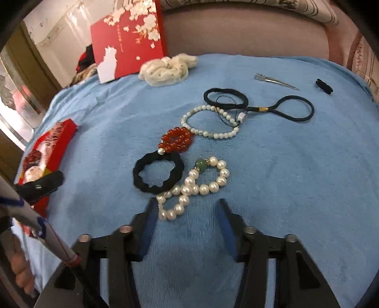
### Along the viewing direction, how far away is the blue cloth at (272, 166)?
12.7 cm.

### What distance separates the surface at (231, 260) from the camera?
9.5 cm.

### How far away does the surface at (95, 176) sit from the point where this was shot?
17.0 cm.

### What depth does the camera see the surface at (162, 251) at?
11.0 cm.

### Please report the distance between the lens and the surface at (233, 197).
12.3 cm.

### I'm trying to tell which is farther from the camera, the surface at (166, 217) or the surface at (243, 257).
The surface at (166, 217).

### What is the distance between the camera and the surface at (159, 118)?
19.5 cm.

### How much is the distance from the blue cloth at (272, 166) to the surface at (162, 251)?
13.1 cm.

